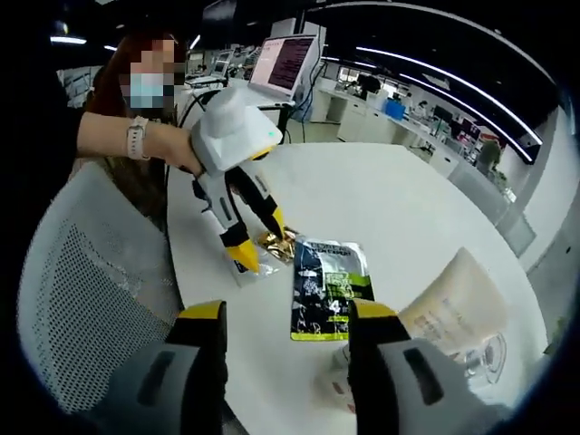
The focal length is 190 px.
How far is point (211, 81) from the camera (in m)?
1.004
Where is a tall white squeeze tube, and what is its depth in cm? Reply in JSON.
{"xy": [438, 310], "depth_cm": 7.1}
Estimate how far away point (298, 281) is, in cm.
24.3
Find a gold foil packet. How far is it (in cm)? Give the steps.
Pixel: (281, 248)
Opposite edges: (263, 233), (293, 248)
Span in the image = sqrt((293 - 263)^2 + (248 - 233)^2) = 34 px
Physical span: about 5.3 cm
Depth = focal length * physical span / span in the image = 190 * 5.3 / 34 = 29.6 cm
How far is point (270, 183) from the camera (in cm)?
39.7
